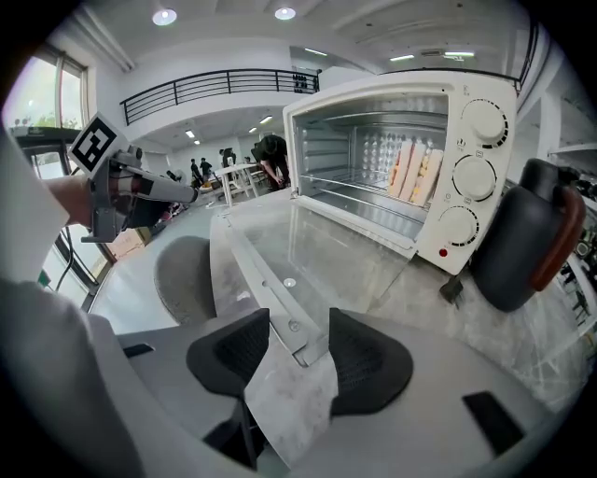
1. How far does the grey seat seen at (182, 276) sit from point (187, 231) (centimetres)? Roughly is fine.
261 cm
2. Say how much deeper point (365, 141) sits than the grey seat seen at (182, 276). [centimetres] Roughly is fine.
20 cm
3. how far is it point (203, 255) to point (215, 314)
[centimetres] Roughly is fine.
15 cm
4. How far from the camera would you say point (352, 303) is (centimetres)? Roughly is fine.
16 cm
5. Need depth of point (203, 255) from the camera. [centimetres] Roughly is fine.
27 cm
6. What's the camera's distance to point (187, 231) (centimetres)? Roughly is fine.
209 cm
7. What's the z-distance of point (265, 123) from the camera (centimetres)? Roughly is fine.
427 cm
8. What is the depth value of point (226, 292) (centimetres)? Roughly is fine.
19 cm
